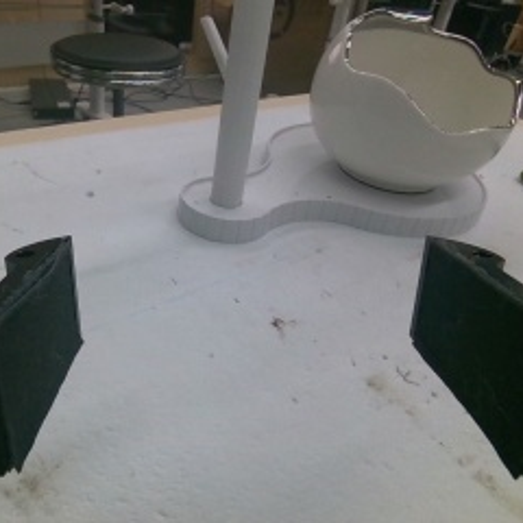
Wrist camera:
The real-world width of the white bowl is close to 12.6 cm.
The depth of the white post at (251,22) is 23.6 cm.
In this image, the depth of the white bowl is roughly 27.5 cm.
